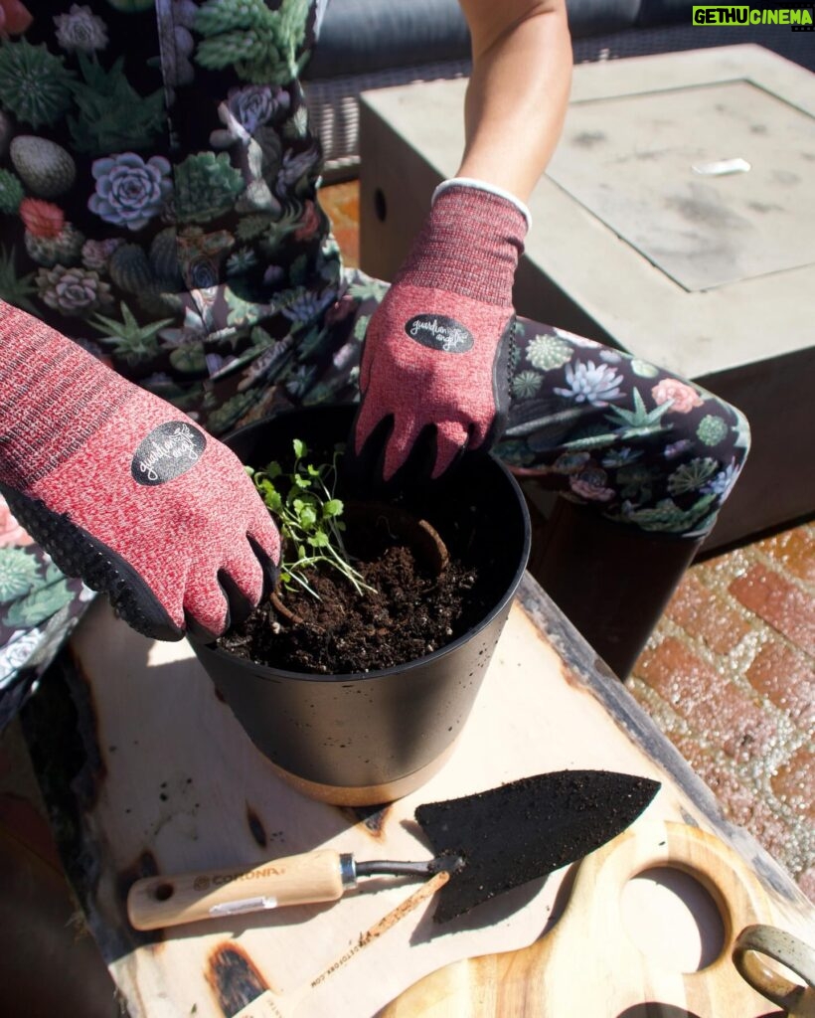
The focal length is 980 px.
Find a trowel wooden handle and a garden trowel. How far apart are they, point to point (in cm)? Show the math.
Trowel wooden handle: at (238, 890), depth ≈ 55.1 cm
Garden trowel: at (457, 840), depth ≈ 57.4 cm
Difference across the image ≈ 12.6 cm
Depth difference = 57.4 − 55.1 = 2.3 cm
Distance = √(difference across the image² + depth difference²) = √(12.6² + 2.3²) = 12.8 cm
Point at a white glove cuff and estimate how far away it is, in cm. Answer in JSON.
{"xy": [486, 188], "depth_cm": 67.4}
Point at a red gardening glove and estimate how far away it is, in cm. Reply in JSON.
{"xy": [444, 330], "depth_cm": 58.8}
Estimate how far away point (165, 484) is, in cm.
50.5
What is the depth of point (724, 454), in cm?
75.2
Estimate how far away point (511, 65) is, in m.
0.770
